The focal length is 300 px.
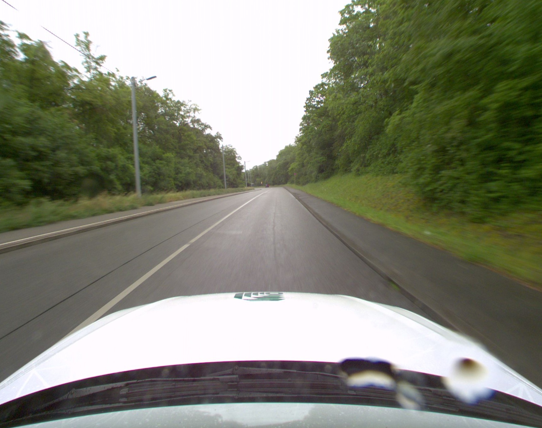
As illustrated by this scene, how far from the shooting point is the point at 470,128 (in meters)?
8.44

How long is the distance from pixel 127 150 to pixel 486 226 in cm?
2946

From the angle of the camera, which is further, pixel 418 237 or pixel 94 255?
pixel 418 237

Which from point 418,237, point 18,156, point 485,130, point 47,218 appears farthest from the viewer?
point 18,156

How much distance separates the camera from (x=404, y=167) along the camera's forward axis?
14.6 m

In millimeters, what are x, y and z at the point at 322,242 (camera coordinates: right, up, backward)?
(1204, -624, -7337)

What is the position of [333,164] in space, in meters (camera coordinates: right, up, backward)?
(9.33, 7.51, -45.21)

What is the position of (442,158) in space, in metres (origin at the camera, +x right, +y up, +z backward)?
(5.94, 1.95, -10.61)

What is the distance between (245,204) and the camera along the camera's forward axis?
767 inches

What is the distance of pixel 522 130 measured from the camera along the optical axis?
780 cm

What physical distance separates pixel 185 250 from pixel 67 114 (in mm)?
20120

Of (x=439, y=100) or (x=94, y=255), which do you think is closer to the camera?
(x=94, y=255)

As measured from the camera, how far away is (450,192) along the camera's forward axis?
10.4 m

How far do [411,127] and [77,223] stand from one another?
13855 mm

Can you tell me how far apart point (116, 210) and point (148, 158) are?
46.9 ft

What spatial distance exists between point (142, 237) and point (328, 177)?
39814 millimetres

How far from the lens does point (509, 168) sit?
8.12m

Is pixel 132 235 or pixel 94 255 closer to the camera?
pixel 94 255

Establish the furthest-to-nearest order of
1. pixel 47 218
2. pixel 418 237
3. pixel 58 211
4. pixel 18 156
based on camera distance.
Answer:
pixel 18 156 > pixel 58 211 > pixel 47 218 > pixel 418 237

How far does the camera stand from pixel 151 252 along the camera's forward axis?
645 cm

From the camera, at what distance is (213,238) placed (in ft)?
26.3

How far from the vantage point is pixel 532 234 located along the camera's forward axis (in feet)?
21.4

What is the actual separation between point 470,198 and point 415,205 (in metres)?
3.40
